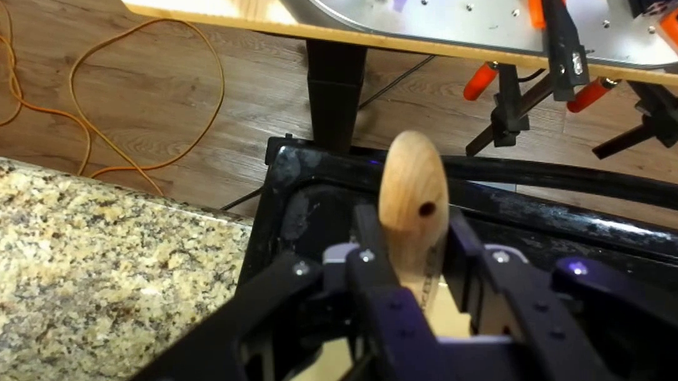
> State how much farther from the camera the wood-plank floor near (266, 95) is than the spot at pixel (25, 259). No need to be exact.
approx. 0.92 m
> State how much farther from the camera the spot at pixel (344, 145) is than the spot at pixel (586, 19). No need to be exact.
approx. 0.53 m
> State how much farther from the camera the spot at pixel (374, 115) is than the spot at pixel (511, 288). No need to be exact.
approx. 1.21 m
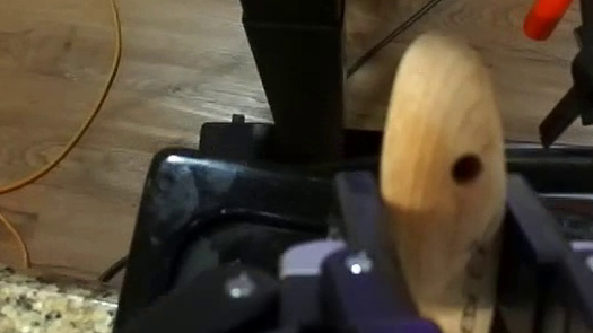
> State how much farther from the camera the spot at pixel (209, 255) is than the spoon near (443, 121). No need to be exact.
approx. 0.20 m
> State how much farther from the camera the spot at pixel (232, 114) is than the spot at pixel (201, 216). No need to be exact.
approx. 0.92 m
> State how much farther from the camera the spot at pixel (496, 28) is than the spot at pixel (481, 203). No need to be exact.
approx. 1.16 m
